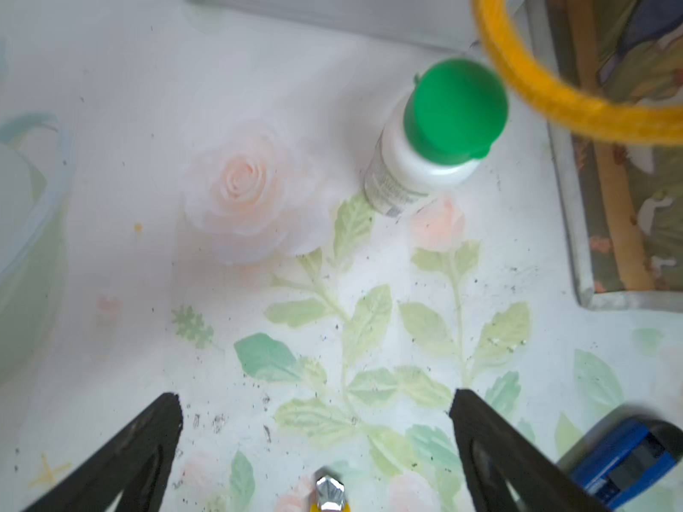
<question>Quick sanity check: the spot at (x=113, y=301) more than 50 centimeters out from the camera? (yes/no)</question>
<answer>No</answer>
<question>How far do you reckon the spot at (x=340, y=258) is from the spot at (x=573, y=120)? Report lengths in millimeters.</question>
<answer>My estimate is 148 millimeters.</answer>
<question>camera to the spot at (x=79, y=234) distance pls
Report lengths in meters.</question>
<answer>Its depth is about 0.206 meters.</answer>
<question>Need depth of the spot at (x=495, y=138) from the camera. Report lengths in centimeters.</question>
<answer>The spot at (x=495, y=138) sits about 12.1 centimeters away.</answer>
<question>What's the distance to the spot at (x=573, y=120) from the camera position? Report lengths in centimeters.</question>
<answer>9.8 centimeters from the camera.</answer>
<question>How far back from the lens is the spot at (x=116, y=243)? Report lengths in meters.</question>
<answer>I'd say 0.208 meters.</answer>
